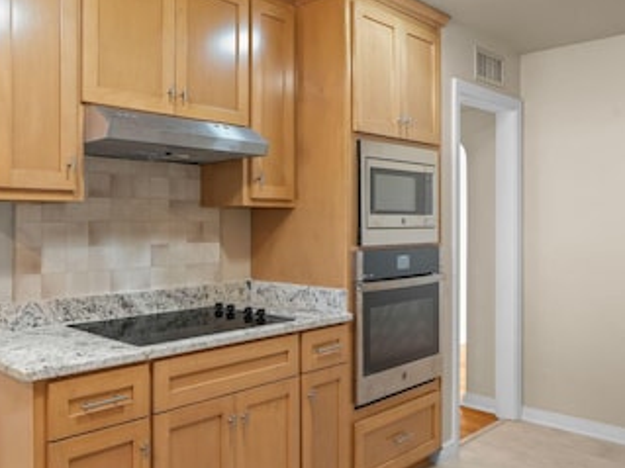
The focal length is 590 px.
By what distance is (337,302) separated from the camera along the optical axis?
2.76 m

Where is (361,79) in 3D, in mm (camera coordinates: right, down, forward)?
(214, -727, 2830)

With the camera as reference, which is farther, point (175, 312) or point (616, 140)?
point (616, 140)

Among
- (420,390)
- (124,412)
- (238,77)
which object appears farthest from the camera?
(420,390)

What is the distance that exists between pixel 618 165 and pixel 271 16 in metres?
2.42

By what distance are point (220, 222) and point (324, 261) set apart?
22.2 inches

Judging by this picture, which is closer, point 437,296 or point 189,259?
point 189,259

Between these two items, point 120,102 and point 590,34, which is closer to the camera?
point 120,102

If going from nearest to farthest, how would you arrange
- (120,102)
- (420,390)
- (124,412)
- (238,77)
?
(124,412) < (120,102) < (238,77) < (420,390)

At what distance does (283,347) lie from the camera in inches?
93.0

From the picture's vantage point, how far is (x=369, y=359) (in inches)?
111

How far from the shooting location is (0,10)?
5.84 feet

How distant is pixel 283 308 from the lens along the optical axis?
9.52ft

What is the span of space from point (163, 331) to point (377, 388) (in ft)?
3.83

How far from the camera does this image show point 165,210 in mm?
2673

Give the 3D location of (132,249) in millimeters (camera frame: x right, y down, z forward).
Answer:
(-808, 70, 2530)

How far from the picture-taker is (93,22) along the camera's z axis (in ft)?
6.60

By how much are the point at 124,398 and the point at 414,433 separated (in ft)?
6.07

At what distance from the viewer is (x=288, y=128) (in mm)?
2849

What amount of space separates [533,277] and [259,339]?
2.60 m

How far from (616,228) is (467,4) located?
170cm

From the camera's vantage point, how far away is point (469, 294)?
4474 millimetres

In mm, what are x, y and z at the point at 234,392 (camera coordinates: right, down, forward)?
(-296, 586, 2144)
